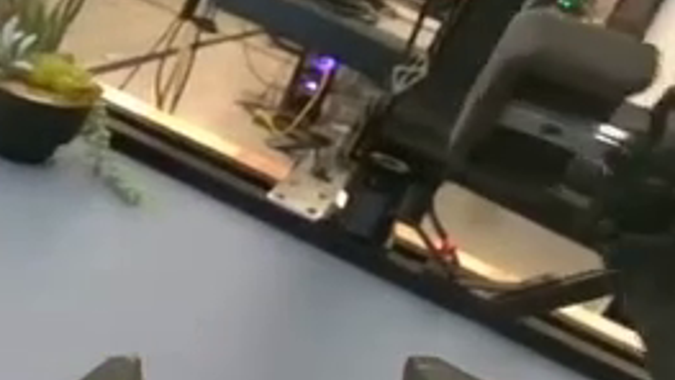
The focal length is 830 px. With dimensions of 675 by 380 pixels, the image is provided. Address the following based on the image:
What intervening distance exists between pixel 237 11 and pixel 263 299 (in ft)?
2.297

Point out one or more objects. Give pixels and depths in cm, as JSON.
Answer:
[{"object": "small potted plant", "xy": [26, 86], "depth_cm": 59.4}]

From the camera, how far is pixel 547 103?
261 millimetres

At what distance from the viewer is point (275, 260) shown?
656 millimetres

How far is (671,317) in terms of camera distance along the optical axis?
239 mm

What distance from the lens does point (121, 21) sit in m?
4.814

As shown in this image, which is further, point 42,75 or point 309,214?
point 309,214

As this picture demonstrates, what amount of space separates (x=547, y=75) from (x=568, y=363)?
51.4cm

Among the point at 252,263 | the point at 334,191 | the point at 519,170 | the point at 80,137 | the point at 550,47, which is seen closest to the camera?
the point at 550,47

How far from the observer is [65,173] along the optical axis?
2.088 feet

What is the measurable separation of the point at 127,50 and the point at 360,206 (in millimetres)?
3870

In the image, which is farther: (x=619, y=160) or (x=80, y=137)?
(x=80, y=137)

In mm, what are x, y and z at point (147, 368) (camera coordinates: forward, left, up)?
(443, 104, -98)

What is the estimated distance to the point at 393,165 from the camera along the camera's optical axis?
722 millimetres

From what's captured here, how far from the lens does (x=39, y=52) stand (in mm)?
613

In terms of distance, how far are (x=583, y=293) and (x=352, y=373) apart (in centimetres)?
25.5

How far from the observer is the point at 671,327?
0.237 meters

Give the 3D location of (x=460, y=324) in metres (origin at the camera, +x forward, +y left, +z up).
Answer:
(0.693, -0.097, -0.110)
